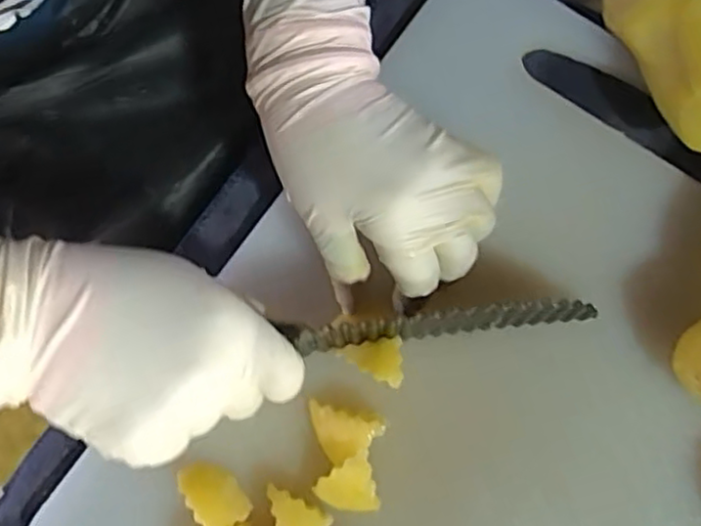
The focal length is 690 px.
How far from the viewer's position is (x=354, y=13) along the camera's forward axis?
311mm

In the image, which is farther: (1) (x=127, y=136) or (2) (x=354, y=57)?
(1) (x=127, y=136)

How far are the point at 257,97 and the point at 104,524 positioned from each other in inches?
8.36

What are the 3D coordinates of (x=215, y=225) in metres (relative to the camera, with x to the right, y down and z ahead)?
(-0.073, -0.021, 0.372)

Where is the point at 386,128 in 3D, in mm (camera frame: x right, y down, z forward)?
(15, -58, 294)

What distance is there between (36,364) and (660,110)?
0.311 m

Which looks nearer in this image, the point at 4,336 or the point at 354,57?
the point at 4,336

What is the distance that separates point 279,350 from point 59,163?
0.652 ft

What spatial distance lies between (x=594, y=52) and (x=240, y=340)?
0.822ft

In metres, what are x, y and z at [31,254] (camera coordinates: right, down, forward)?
(-0.120, -0.003, 0.259)

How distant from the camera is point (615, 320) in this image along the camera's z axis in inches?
13.57

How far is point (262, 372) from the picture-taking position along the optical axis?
0.280 meters

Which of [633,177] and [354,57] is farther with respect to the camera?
[633,177]

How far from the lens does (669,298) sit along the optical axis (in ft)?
1.110

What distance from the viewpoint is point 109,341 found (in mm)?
256

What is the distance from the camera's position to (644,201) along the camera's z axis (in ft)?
1.172

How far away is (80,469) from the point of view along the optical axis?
0.336m

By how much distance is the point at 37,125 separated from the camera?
39.2cm

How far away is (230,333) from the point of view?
26.7cm

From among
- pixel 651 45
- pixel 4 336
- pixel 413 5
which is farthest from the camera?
pixel 413 5

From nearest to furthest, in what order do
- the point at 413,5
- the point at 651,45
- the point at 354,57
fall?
the point at 354,57 → the point at 651,45 → the point at 413,5

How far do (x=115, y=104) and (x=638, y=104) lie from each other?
29.5 centimetres
